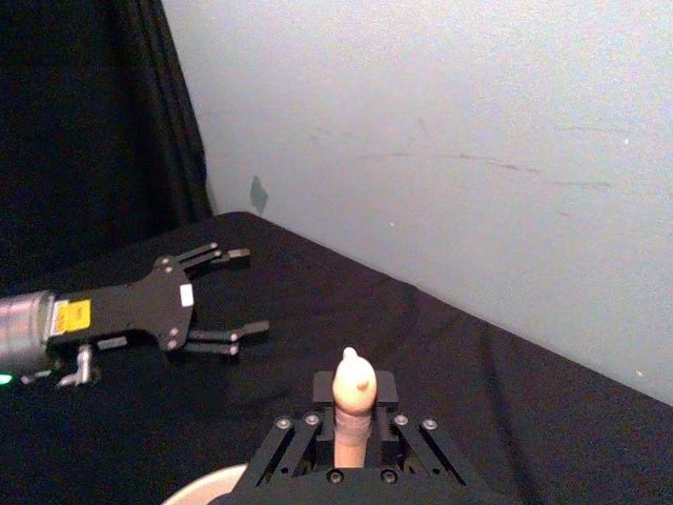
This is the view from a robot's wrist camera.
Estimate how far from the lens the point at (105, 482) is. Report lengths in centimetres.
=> About 32.1 cm from the camera.
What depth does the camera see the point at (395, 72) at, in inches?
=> Its depth is about 17.0 in.
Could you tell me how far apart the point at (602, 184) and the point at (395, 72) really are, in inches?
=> The distance is about 9.0 in.
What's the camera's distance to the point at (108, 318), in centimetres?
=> Maybe 29.1 cm.
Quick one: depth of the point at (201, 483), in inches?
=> The point at (201, 483) sits about 9.5 in away.
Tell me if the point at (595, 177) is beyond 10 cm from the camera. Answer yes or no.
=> Yes.
